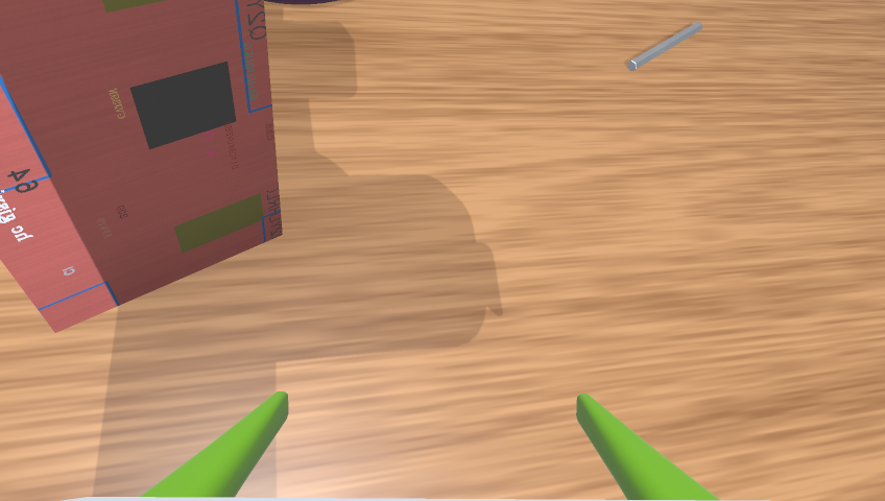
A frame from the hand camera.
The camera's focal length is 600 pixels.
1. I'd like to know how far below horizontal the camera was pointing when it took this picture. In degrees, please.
53
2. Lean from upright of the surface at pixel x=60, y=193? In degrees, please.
0
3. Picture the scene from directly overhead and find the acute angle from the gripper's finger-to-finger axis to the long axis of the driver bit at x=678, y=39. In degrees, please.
44
